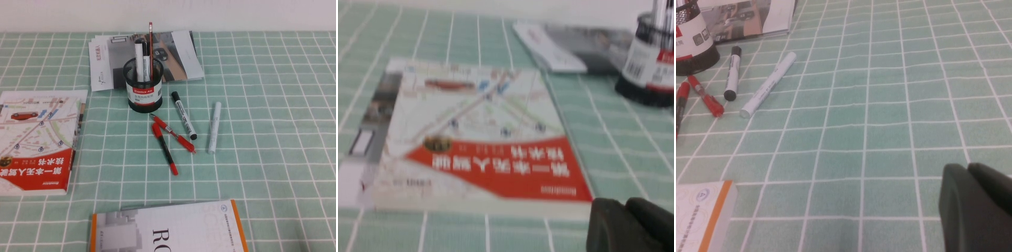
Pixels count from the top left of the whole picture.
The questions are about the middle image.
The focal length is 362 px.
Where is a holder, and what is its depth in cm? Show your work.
Position in the image: (653, 66)
Opposite edges: (645, 12), (645, 104)
Size in pixels = 104 - 12 = 92 px
Physical size ~ 12.2 cm
Depth = focal length * physical size / size in pixels = 362 * 12.2 / 92 = 48.0 cm
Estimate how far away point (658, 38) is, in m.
0.44
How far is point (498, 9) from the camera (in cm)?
73.9
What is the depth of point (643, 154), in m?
0.39
